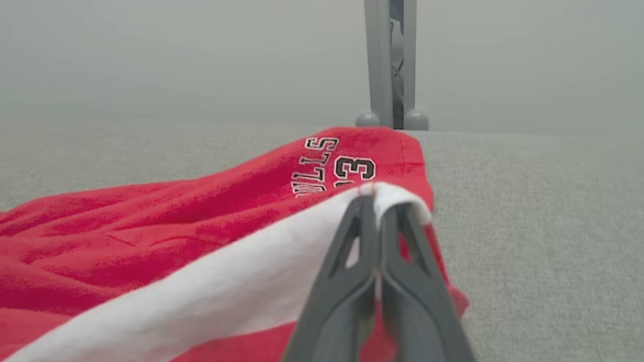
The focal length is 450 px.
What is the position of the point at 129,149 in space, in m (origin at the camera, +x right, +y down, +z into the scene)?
(-0.167, -0.028, 0.416)

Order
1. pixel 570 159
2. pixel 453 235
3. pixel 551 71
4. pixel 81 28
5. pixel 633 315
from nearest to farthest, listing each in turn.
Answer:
pixel 633 315 → pixel 453 235 → pixel 570 159 → pixel 551 71 → pixel 81 28

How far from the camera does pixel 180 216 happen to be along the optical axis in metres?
0.27

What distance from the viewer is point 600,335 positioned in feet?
0.69

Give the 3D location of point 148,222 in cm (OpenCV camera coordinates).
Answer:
(-9.7, 2.3, 26.8)

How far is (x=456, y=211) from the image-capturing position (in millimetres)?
298

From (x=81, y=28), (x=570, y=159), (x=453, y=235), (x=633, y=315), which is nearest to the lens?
(x=633, y=315)

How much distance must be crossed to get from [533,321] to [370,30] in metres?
0.52

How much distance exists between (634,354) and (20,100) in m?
0.95

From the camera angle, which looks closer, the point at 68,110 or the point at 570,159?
the point at 570,159

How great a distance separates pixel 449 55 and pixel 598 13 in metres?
0.21

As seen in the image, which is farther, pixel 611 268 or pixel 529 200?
pixel 529 200

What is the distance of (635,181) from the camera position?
0.32 meters

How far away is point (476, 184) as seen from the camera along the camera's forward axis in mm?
324

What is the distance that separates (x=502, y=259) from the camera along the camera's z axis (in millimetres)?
257

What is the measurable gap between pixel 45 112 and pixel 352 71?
1.813 feet

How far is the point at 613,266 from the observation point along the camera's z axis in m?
0.25

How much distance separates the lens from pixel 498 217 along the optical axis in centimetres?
28.9

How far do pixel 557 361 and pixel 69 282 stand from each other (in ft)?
0.75

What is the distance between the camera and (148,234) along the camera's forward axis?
0.838 feet

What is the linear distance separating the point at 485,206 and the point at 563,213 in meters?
0.05

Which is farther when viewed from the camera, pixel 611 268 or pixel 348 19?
pixel 348 19

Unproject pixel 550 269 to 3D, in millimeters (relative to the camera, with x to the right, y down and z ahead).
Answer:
(129, 51, 247)
